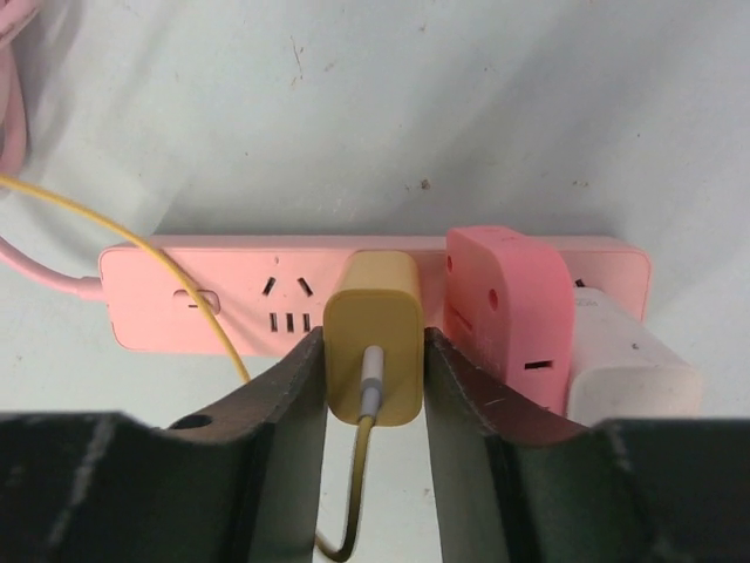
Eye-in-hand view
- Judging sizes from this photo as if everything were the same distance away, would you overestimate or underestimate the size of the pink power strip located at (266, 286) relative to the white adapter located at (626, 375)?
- underestimate
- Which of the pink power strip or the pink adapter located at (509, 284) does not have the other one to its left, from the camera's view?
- the pink power strip
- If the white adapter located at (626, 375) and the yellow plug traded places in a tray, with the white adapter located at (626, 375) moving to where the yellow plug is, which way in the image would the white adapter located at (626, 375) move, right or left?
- left
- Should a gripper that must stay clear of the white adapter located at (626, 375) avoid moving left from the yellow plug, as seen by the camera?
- no
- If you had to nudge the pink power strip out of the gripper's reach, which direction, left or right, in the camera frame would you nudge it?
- left
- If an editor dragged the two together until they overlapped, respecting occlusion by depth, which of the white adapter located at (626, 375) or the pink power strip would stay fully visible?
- the white adapter
